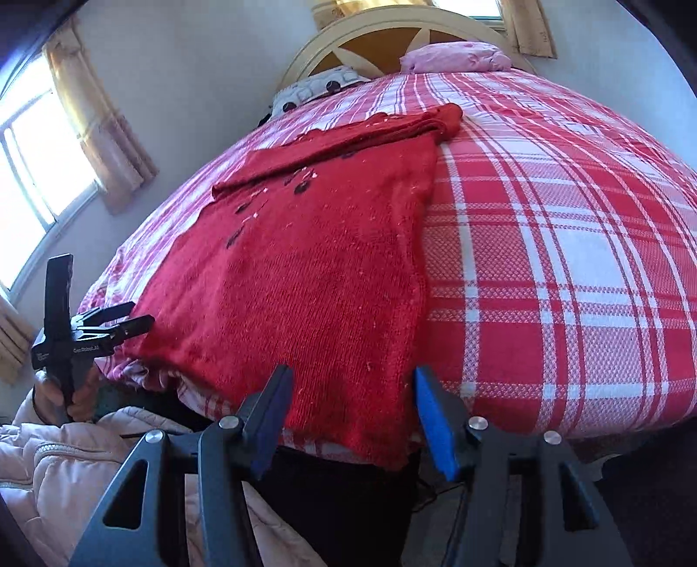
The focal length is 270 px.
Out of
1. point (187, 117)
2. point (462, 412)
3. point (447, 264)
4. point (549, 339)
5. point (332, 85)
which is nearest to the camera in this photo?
point (462, 412)

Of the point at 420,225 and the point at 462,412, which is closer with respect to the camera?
the point at 462,412

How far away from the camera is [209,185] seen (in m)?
0.567

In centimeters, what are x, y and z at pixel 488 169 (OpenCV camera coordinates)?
(11.6, -11.1, 18.7)

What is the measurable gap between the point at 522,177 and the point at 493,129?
16.2 centimetres

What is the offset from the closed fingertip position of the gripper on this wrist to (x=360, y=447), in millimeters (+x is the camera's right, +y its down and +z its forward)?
(3, 34, -14)

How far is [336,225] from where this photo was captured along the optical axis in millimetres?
195

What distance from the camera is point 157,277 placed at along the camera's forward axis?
0.291 metres

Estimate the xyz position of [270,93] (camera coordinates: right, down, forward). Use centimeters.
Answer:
(-63.1, -161.8, 155.9)

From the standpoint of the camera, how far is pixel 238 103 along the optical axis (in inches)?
64.26

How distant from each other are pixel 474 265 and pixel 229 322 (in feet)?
0.543

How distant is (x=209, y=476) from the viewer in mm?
50

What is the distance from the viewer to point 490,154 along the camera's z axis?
0.204 m

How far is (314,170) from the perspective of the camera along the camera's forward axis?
0.297 m

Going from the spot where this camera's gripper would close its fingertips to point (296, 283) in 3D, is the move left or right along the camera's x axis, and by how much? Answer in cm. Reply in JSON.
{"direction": "left", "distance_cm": 3.7}

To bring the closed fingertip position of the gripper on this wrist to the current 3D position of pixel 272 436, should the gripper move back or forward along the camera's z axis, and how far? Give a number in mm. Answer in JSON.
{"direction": "back", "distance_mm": 48}

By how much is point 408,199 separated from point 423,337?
0.104m

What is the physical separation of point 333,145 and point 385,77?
4.698 ft

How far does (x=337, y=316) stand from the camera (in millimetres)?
149

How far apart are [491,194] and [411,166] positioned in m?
0.080

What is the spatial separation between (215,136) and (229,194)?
1906mm

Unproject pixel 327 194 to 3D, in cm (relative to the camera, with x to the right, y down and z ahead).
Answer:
(-2.2, -9.8, 23.4)

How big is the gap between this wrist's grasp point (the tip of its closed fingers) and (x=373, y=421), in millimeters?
25

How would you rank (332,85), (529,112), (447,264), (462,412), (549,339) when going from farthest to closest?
(332,85)
(529,112)
(447,264)
(549,339)
(462,412)

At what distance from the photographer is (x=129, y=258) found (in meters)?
0.466

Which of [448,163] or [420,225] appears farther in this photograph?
[448,163]

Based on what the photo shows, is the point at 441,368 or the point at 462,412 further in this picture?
the point at 441,368
